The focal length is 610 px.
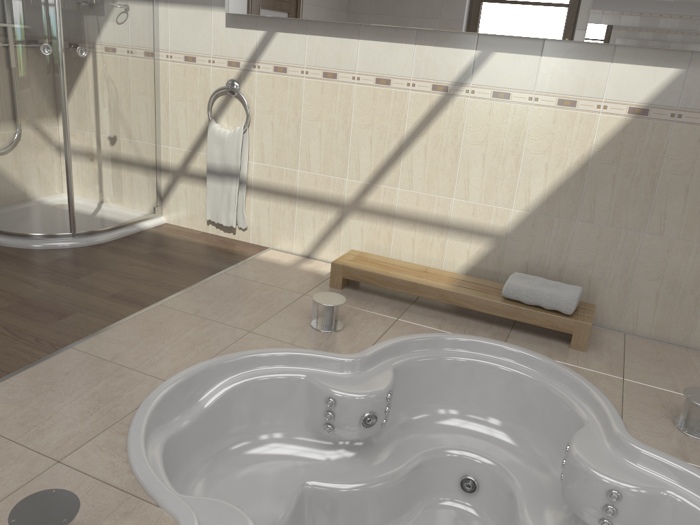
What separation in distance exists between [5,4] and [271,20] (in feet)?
4.23

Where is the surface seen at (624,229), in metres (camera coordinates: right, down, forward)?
(1.28, -0.15, 2.84)

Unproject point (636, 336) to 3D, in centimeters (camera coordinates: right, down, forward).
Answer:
(138, 36, 293)

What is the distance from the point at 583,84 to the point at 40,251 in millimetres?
2877

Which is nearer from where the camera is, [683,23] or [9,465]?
[9,465]

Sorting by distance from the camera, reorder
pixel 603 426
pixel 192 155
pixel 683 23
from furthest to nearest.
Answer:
pixel 192 155
pixel 683 23
pixel 603 426

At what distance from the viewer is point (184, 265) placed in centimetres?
328

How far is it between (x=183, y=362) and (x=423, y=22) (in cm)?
189

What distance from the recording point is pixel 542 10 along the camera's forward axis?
104 inches

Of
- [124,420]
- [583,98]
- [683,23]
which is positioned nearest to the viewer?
[124,420]

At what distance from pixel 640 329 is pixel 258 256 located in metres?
2.05

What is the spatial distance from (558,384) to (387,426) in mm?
738

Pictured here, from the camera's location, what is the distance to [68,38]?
3081mm

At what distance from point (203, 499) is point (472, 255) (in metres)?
1.93

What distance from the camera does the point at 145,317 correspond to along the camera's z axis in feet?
8.73

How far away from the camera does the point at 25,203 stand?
3271 millimetres

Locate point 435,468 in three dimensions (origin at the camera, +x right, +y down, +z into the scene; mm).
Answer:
(364, 883, 2606)

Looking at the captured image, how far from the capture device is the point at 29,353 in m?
2.29

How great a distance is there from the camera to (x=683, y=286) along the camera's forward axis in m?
2.80

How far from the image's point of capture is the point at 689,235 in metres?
2.73

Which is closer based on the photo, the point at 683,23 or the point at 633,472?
the point at 633,472

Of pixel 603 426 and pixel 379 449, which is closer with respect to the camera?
pixel 603 426

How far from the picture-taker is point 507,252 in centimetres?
309
